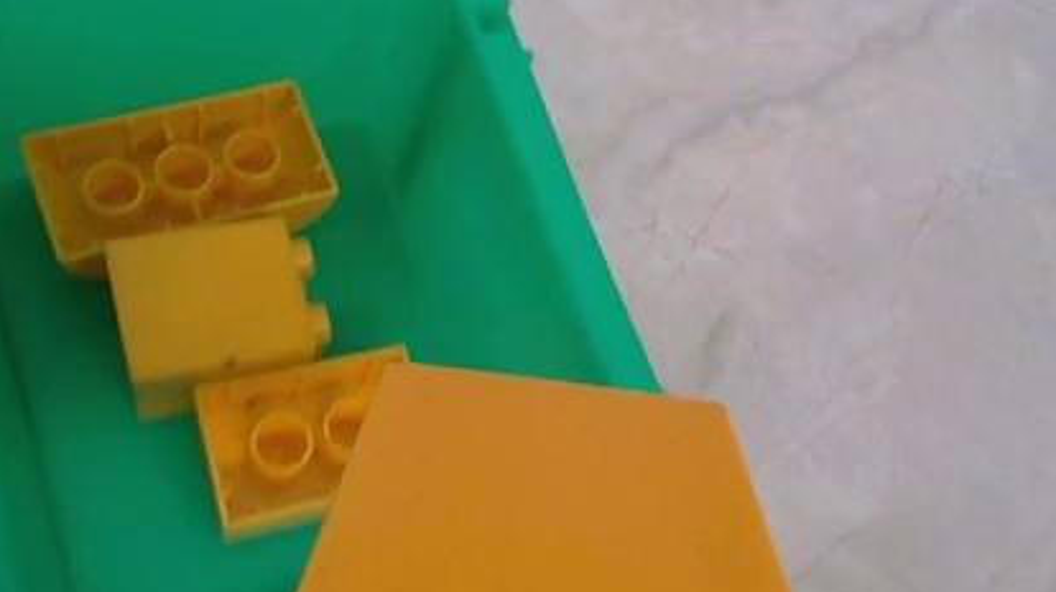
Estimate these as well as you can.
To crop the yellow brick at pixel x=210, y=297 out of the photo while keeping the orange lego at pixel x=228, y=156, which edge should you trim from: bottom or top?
Bottom
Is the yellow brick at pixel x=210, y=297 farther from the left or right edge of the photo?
Right
